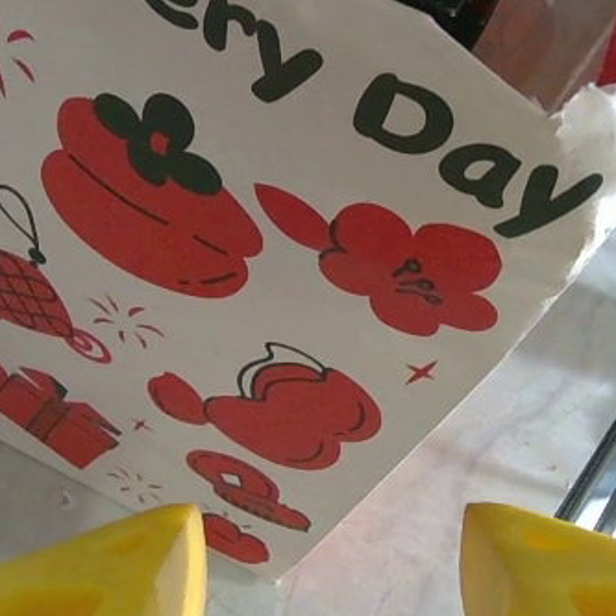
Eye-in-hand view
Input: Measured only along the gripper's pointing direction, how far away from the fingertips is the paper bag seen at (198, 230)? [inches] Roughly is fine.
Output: 3 in
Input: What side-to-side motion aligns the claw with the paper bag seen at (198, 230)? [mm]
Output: Left 28 mm
